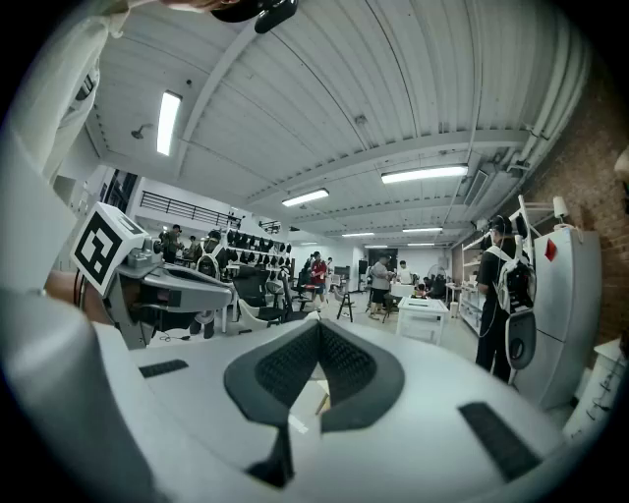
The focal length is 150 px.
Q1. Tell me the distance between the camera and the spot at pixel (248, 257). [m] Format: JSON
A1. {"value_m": 3.45}

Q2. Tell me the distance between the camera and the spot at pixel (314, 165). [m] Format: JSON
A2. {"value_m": 2.37}

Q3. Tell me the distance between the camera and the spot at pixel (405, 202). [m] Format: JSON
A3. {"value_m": 3.21}

